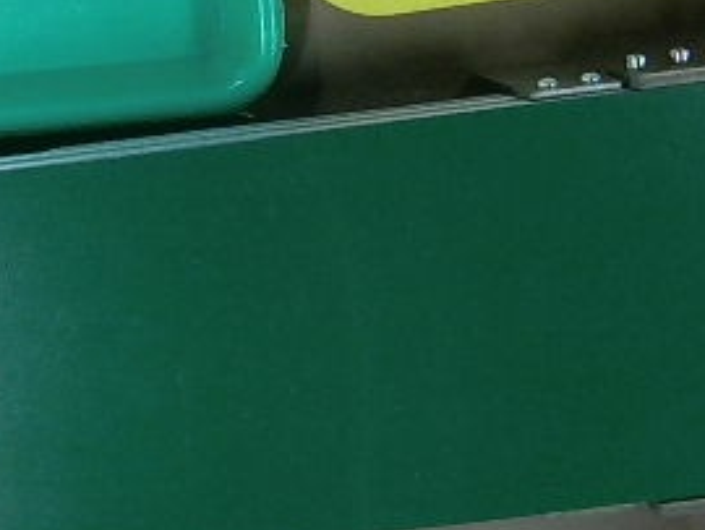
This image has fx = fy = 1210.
**Using depth, how far is the spot at 181,92 from the spot at 398,395?**
~13.4 centimeters

**Using depth, how far is the spot at 77,186 from the spot at 265,486?**
~12.8 centimeters

**Using depth, how far is the spot at 372,137 from the spot at 22,74?**
~14.3 centimeters

**What's the depth of the spot at 155,476 in this frame?**
~43.7 centimeters

**From this vantage point, how far off is the spot at 398,395?**
~44.1 centimeters

**What's the camera depth reading for the spot at 181,92?**
~44.4 centimeters

**How far does the camera sit from the spot at 265,486?**
~44.4 centimeters

**What's the camera's distance to the spot at 372,137?**
~41.2 centimeters

